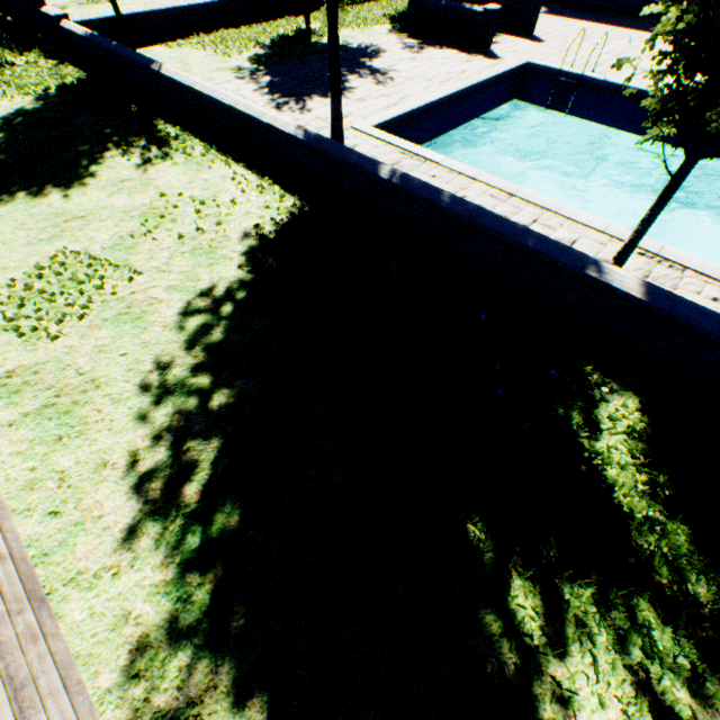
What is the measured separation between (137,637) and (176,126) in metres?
9.68

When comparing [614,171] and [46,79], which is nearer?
[46,79]

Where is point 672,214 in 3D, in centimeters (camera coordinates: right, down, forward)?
(883, -412, 1019)

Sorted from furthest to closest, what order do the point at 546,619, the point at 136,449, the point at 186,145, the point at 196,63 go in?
the point at 196,63
the point at 186,145
the point at 136,449
the point at 546,619

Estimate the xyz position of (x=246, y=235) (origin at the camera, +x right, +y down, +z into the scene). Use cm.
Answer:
(-182, -200, 579)

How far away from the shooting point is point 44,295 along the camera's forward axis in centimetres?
490

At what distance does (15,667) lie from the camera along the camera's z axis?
2146mm

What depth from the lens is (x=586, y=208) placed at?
34.8ft

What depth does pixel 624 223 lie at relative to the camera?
10.0 meters

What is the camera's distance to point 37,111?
871 centimetres

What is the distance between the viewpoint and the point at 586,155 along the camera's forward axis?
12.0 metres

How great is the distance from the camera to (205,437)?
12.1 feet

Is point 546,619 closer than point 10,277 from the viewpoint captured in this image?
Yes

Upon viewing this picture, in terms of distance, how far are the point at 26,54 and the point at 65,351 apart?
1365 centimetres

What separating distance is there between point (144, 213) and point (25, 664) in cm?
609

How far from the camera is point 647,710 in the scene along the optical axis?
2506 mm

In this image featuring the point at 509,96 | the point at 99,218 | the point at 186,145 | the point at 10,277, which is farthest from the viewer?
the point at 509,96

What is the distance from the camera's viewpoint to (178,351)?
4.35 m

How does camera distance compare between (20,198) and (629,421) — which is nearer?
(629,421)

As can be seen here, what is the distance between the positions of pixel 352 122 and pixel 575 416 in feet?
27.1

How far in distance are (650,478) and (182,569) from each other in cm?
433

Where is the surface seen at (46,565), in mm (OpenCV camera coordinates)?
(-2597, 1702, 2984)

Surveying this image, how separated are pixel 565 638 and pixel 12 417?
5528mm
